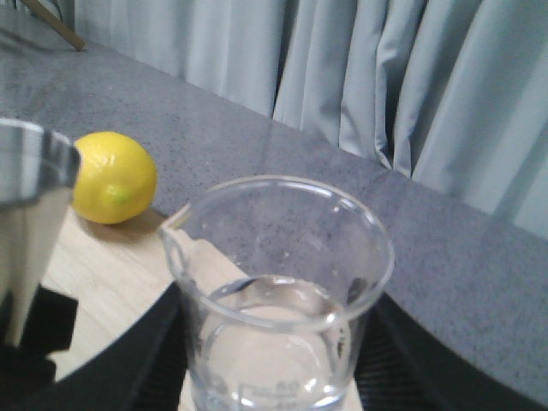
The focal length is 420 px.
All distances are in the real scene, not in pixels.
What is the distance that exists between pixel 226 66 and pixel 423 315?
490 mm

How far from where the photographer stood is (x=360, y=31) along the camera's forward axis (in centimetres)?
51.4

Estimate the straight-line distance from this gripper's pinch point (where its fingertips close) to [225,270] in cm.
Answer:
1.9

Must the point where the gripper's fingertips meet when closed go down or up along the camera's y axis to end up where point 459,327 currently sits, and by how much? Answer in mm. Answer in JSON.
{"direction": "down", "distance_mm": 70}

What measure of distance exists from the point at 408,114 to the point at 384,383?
0.470 m

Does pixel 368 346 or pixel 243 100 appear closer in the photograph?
pixel 368 346

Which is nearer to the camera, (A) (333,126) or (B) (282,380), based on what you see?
(B) (282,380)

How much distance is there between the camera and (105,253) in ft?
0.965

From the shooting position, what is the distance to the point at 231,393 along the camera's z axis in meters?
0.093

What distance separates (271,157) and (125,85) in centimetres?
28.6

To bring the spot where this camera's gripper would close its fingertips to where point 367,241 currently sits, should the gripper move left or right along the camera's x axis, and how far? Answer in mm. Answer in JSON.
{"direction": "right", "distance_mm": 21}

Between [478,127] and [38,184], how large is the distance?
0.496 m

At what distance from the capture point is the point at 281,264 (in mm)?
123

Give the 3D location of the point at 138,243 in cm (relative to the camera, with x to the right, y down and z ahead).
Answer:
(-10.2, 3.5, 30.8)

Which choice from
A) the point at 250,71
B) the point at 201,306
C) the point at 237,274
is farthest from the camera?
the point at 250,71

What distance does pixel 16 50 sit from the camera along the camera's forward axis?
69.3 centimetres

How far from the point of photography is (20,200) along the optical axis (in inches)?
4.09

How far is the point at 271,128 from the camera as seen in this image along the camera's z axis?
610 millimetres

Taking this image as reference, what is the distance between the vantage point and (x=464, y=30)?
0.467 meters

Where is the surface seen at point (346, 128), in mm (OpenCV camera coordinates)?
(98, -95, 593)

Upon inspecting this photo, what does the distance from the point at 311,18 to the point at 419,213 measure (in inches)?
11.30

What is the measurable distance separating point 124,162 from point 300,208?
0.209 meters

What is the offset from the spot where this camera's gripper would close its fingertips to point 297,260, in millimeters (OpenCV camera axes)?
(5, -13, 3)

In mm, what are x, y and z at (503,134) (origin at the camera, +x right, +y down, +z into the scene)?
(266, -72, 496)

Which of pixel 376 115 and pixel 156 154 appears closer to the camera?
pixel 156 154

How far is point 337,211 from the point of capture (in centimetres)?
10.6

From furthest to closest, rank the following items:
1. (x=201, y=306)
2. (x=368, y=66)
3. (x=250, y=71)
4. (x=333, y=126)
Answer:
(x=250, y=71) → (x=333, y=126) → (x=368, y=66) → (x=201, y=306)
